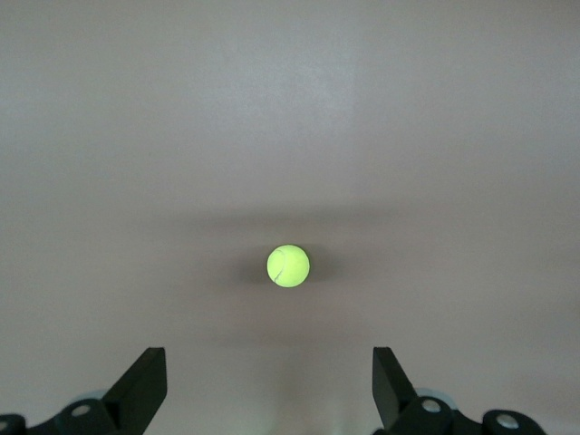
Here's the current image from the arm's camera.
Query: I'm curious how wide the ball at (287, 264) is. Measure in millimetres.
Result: A gripper closing on the ball at (287, 264) needs an opening of about 64 mm.
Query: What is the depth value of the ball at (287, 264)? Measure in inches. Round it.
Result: In camera coordinates, the ball at (287, 264) has a depth of 20 in.
